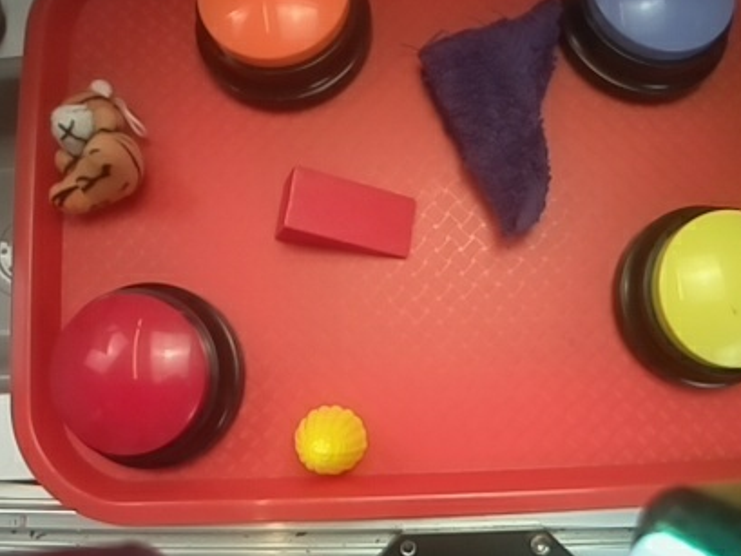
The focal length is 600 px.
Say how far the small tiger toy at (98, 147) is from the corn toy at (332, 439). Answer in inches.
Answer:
6.8
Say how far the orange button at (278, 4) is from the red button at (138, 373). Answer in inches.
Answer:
6.8
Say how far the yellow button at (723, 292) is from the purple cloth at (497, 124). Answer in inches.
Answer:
4.9
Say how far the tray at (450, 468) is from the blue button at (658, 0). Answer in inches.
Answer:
9.1
